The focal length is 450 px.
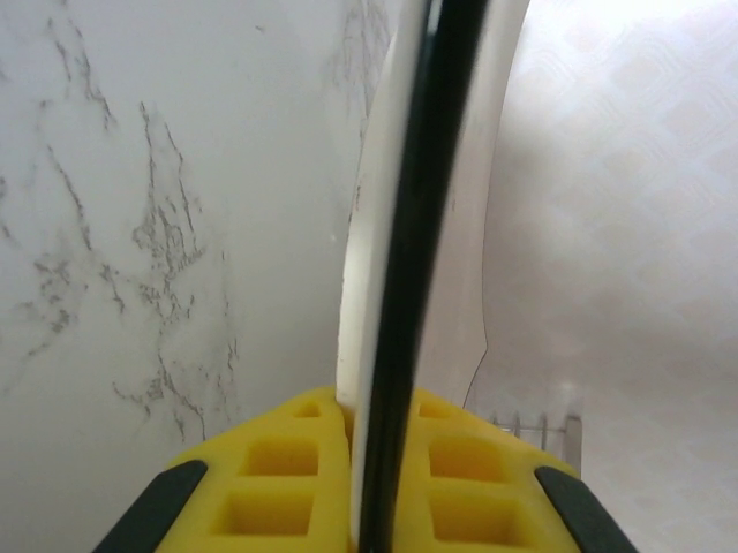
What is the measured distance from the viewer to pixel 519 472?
0.062 m

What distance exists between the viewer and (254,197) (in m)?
0.134

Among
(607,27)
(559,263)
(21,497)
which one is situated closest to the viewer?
(21,497)

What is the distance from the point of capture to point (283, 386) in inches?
6.13

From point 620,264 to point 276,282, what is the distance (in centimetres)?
35.3

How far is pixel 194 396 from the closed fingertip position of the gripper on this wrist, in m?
0.051

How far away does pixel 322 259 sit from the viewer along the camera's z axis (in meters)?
0.174

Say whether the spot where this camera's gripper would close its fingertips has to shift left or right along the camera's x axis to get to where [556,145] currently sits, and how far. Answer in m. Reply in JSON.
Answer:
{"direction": "right", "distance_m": 0.155}

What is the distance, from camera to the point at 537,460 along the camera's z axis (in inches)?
2.57

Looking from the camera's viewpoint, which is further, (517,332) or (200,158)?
(517,332)

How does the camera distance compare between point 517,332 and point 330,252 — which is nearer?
point 330,252

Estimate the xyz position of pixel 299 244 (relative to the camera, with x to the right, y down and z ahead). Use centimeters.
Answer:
(-2.4, -1.0, 15.8)

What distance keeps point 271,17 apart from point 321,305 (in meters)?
0.099

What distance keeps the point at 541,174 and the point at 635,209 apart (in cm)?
8.0

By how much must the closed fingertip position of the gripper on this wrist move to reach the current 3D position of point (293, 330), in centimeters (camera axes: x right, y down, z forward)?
(-2.7, -1.0, 6.4)

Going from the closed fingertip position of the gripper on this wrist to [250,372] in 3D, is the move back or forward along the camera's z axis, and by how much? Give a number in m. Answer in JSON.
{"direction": "forward", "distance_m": 0.044}

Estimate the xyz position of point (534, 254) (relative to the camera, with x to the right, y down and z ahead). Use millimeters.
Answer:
(156, -19, 421)

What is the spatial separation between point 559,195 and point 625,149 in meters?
0.060

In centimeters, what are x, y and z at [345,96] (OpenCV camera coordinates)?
(-0.9, -7.1, 18.0)

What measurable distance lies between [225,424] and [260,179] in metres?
0.073

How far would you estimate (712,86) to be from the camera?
0.313m

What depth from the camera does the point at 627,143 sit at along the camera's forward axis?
34.9cm

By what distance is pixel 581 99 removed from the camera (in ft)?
1.145

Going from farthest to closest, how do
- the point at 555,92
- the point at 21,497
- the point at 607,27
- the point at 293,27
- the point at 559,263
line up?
1. the point at 559,263
2. the point at 555,92
3. the point at 607,27
4. the point at 293,27
5. the point at 21,497

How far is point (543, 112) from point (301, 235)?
289 millimetres

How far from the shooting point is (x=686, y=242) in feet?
1.192

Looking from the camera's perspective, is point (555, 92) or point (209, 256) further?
point (555, 92)
